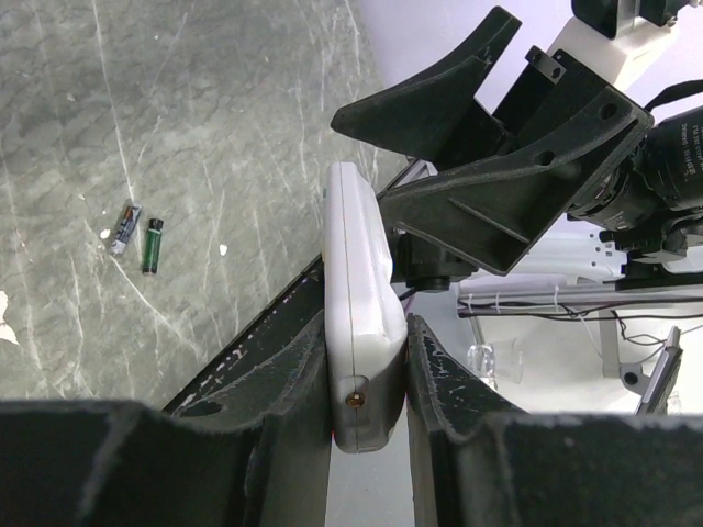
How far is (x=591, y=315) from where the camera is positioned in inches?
32.74

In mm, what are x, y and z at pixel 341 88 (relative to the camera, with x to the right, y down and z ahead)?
(-13, -231, 631)

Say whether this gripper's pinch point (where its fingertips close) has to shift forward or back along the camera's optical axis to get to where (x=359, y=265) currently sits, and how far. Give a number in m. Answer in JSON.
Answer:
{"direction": "back", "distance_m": 0.020}

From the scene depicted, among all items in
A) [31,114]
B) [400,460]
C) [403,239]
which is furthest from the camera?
[400,460]

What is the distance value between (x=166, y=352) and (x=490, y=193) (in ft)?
0.94

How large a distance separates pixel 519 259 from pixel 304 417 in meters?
0.17

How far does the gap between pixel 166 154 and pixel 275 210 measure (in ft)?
0.43

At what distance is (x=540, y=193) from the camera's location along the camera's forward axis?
8.65 inches

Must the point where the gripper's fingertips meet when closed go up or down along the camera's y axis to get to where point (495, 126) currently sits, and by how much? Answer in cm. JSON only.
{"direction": "up", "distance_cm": 9.8}

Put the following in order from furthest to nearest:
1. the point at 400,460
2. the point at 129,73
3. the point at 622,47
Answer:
the point at 400,460 → the point at 129,73 → the point at 622,47

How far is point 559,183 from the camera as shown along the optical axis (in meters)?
0.21

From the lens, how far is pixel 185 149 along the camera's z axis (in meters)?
0.41

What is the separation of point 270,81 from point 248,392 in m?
0.48

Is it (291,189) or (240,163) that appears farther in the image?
(291,189)

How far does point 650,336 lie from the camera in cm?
81.0

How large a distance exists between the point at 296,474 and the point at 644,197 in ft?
0.97

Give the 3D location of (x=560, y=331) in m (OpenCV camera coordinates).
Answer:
(0.433, 0.140, 0.944)

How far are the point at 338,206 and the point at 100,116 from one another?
0.27 meters

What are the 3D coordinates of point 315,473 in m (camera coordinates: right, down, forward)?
(-0.007, 0.045, 0.102)

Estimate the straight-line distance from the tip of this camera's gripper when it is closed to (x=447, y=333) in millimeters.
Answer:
738

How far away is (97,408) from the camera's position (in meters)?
0.04

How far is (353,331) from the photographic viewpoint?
0.11 meters

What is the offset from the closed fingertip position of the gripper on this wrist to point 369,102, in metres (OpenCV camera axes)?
(0.003, -0.110, 0.123)

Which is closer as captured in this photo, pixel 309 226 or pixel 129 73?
pixel 129 73

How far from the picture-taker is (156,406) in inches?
14.59

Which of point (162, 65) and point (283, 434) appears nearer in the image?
point (283, 434)

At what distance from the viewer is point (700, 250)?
1.119 ft
